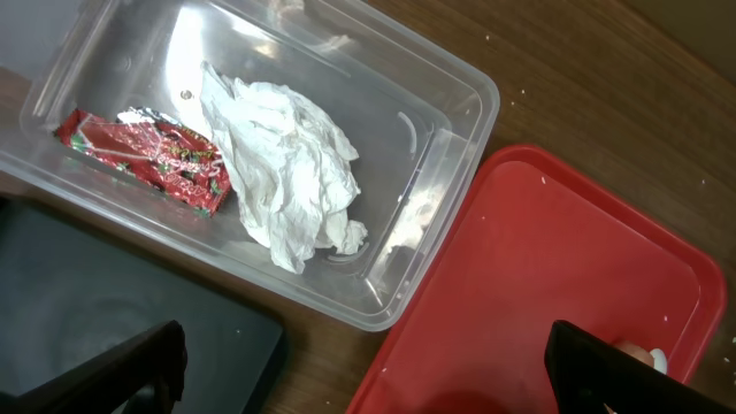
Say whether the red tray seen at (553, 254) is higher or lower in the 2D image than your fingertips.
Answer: Higher.
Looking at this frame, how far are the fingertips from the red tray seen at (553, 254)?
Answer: Around 32.6 cm.
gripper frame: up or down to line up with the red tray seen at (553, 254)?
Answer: Down.
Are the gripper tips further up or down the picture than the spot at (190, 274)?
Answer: Down.
